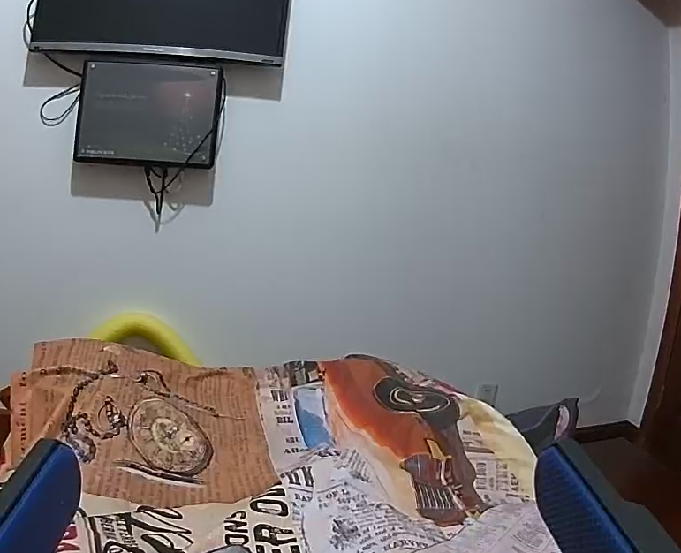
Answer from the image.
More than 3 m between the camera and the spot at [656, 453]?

nope

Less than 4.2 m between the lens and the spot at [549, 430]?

yep

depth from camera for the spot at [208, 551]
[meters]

0.40 m

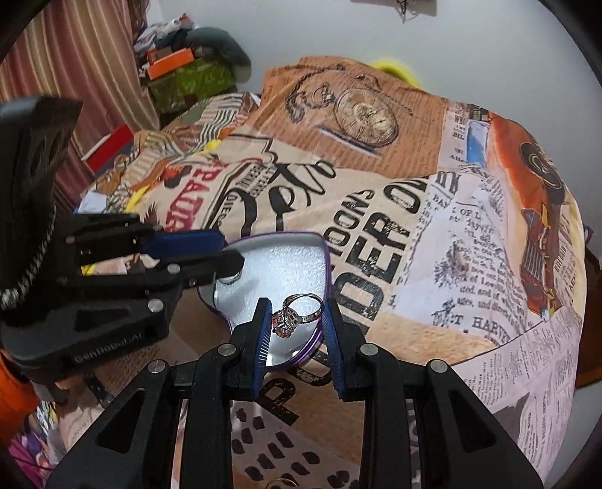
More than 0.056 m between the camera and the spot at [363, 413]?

yep

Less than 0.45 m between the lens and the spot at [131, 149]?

nope

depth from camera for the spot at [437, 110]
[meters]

0.41 m

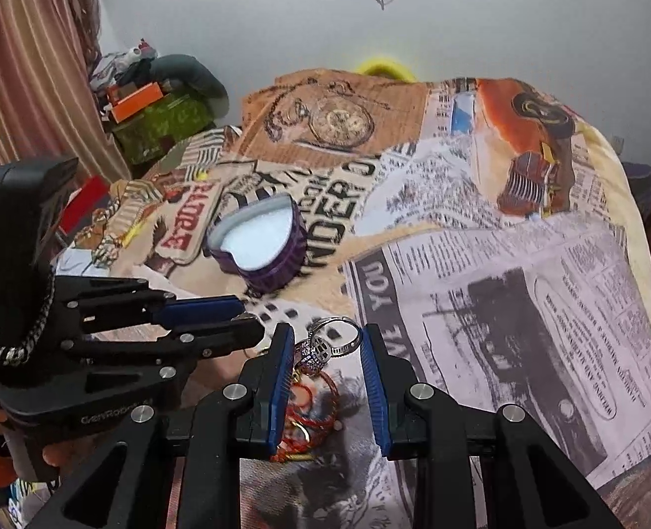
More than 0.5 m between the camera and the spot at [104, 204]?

yep

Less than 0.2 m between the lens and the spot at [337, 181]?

nope

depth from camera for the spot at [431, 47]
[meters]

1.02 m

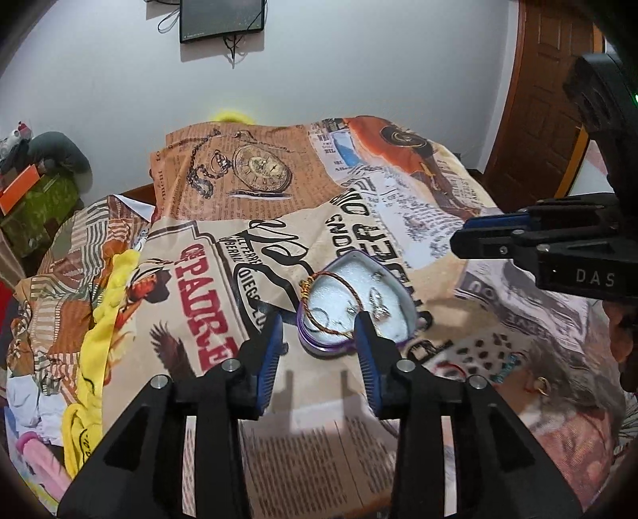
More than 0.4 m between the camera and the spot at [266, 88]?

yep

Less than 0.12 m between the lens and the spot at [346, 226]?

nope

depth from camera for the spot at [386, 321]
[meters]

0.20 m

